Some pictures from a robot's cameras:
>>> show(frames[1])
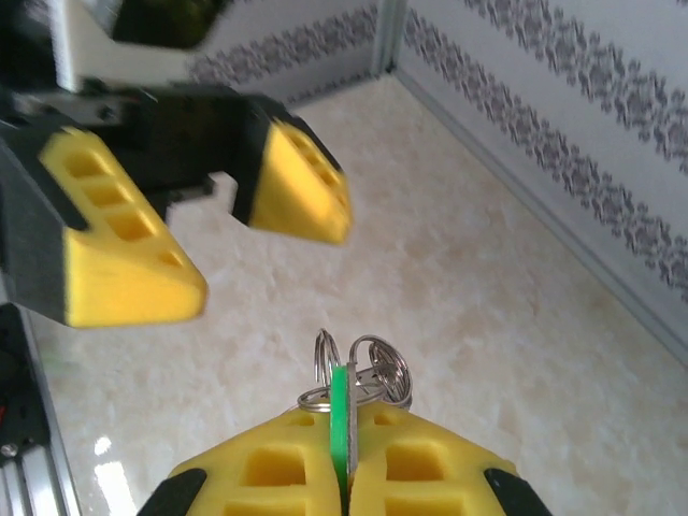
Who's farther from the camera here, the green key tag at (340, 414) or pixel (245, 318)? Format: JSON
{"result": "pixel (245, 318)"}

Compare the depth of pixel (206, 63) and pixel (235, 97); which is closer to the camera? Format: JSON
{"result": "pixel (235, 97)"}

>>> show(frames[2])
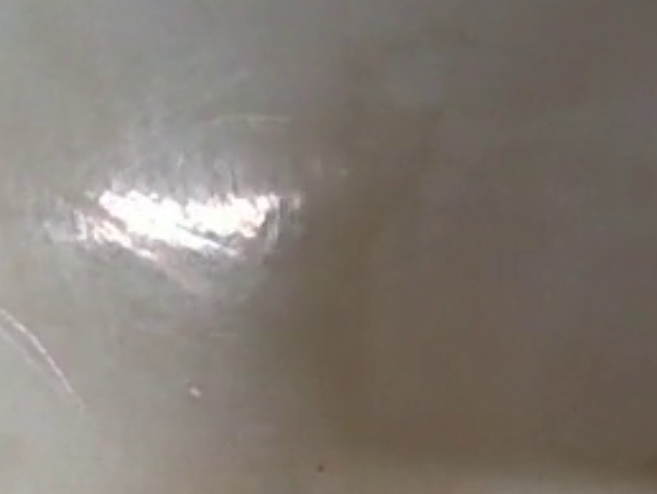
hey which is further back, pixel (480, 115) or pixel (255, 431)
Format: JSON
{"result": "pixel (255, 431)"}

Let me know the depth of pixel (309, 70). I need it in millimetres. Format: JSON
{"result_mm": 68}

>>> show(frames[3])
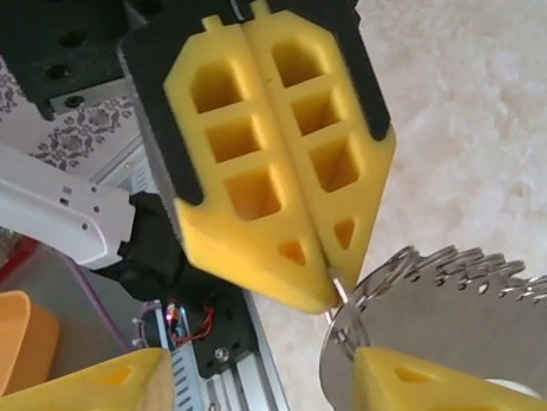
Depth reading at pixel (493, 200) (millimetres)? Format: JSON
{"result_mm": 450}

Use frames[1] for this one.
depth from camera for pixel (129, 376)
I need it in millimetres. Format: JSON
{"result_mm": 515}

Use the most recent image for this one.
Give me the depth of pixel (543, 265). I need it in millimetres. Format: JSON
{"result_mm": 407}

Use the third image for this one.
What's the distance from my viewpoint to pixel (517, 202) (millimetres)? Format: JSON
{"result_mm": 438}

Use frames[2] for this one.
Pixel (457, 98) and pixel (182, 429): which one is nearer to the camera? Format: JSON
{"result": "pixel (457, 98)"}

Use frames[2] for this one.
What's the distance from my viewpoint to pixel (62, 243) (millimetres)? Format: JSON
{"result_mm": 82}

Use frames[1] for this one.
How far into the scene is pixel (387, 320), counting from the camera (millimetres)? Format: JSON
{"result_mm": 567}

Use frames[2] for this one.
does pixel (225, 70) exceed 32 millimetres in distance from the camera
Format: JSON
{"result": true}

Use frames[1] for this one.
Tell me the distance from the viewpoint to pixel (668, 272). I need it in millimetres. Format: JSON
{"result_mm": 562}

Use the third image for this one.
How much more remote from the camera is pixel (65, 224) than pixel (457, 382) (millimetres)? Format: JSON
{"result_mm": 365}

